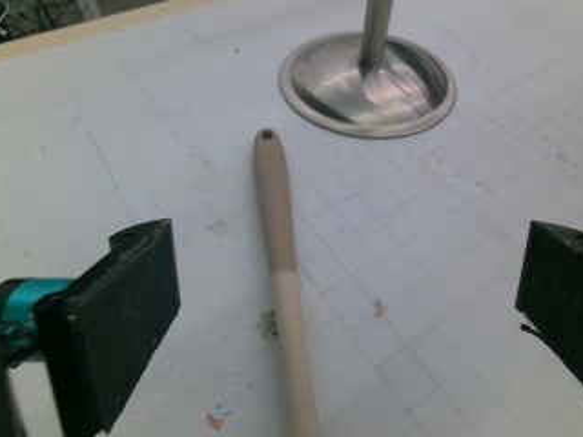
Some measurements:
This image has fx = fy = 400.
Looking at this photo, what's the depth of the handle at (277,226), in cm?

23.0 cm.

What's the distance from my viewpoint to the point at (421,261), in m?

0.229 m.

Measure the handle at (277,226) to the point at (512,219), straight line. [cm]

15.0 cm.

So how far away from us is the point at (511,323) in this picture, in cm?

20.6 cm.

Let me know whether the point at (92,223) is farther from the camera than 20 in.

No.

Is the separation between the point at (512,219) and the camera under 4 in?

No.

